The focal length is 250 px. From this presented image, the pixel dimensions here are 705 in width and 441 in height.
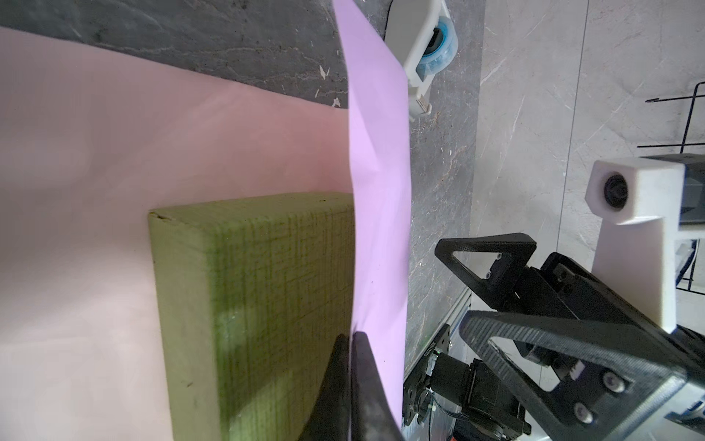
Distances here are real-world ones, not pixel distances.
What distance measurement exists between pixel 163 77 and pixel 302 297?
11.9cm

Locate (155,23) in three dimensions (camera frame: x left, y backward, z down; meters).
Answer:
(0.092, -0.115, -0.081)

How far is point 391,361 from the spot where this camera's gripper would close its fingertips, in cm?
6.1

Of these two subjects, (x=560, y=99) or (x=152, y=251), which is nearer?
(x=152, y=251)

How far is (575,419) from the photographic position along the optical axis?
121mm

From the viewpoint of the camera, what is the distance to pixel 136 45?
4.36 inches

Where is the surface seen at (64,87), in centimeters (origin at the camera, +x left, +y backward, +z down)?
(11.2, -9.5, -4.4)

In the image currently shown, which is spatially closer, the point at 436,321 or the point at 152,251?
the point at 152,251

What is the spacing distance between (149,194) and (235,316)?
8.1 cm

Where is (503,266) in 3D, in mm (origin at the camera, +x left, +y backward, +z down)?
(-130, -211, 46)

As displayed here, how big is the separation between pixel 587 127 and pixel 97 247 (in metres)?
0.757

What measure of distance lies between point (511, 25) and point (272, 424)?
30.85 inches

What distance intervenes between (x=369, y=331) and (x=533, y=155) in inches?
25.60

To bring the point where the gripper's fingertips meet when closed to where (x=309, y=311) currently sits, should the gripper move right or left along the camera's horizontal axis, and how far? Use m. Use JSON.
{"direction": "left", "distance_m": 0.018}

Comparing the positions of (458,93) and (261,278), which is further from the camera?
(458,93)

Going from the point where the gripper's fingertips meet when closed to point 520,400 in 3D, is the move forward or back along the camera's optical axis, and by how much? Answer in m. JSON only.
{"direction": "forward", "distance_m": 0.035}

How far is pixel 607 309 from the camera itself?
0.137 metres

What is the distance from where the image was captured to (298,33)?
0.177 m

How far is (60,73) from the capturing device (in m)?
0.095

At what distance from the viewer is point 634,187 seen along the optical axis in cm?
12.8

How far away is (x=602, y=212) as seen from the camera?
0.484 feet

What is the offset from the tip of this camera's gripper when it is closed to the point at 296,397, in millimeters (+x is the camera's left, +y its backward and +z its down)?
(23, -11, 24)

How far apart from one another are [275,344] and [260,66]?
5.92 inches

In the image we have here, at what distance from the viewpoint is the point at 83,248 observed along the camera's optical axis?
104 millimetres

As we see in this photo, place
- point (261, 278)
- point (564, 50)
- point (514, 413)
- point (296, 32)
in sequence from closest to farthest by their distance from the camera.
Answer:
point (261, 278) → point (296, 32) → point (514, 413) → point (564, 50)

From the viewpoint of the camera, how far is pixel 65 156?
97mm

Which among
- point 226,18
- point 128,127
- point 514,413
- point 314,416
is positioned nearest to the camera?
point 314,416
